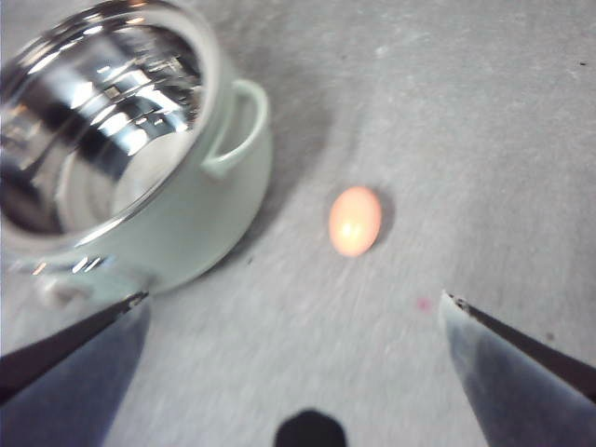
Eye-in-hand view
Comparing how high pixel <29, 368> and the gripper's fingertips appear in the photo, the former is lower.
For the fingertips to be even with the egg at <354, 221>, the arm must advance 200 mm.
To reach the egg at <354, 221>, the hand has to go right.
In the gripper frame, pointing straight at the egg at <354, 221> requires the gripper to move down.
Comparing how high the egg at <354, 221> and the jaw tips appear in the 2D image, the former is higher.
